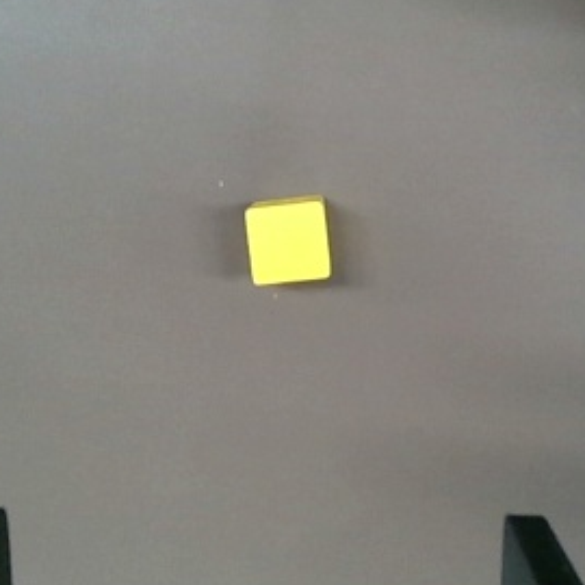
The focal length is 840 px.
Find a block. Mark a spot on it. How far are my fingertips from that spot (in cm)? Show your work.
Where the fingertips would meet: at (264, 536), depth ≈ 16.4 cm
Block: at (287, 228), depth ≈ 52.4 cm
Ahead = object depth - fingertip depth = 52.4 - 16.4 = 36.0 cm
Right of the fingertips ≈ -1.0 cm
Down from the fingertips ≈ -6.1 cm
Total distance = √(ahead² + right² + down²) = √(36.0² + (-1.0)² + (-6.1)²) = 36.5 cm
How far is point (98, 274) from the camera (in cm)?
58.3
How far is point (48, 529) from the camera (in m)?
0.606
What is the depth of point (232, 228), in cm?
57.8
